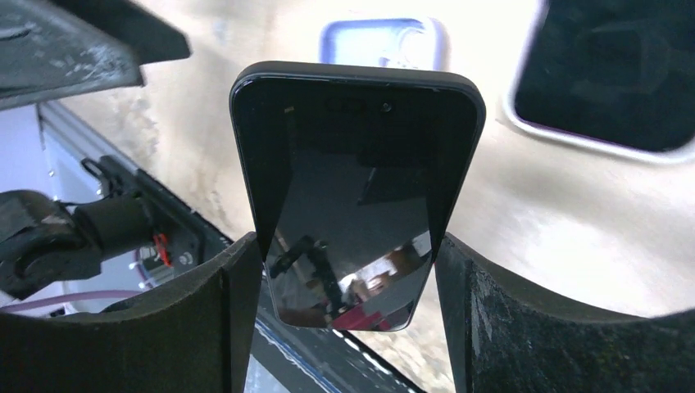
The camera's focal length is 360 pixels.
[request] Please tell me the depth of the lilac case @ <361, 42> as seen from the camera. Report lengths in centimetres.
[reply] about 20.6 cm
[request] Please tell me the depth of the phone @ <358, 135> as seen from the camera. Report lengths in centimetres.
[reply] about 10.1 cm
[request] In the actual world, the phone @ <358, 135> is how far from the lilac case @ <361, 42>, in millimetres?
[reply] about 128 mm
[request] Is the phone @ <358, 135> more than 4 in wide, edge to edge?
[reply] no
